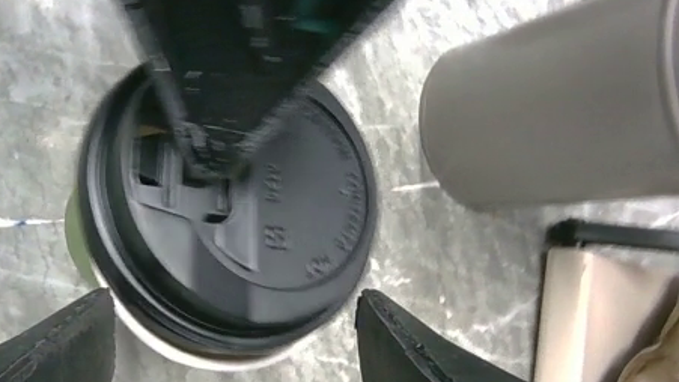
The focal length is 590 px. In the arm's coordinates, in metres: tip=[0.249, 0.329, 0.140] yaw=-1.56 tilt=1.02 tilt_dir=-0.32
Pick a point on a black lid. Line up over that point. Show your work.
Black lid: pixel (231, 266)
Going straight down, the gripper lands at: (235, 302)
Gap right in the picture ≈ -0.001 m
Gap up in the picture ≈ 0.009 m
Picture right, in the arm's axes = (cos(yaw), sin(yaw)) = (cos(-1.56), sin(-1.56)) = (0.011, -1.000)
Picture up, in the arm's axes = (-sin(yaw), cos(yaw)) = (1.000, 0.011)
Move = gap right · picture right + gap up · picture up = -0.001 · (0.011, -1.000) + 0.009 · (1.000, 0.011) = (0.009, 0.001) m
Goal = tip + move = (0.249, 0.329) + (0.009, 0.001) = (0.258, 0.330) m
Distance to move = √(0.009² + 0.001²) = 0.009 m
Already lined up (within 0.02 m)? 0.009 < 0.02, so yes
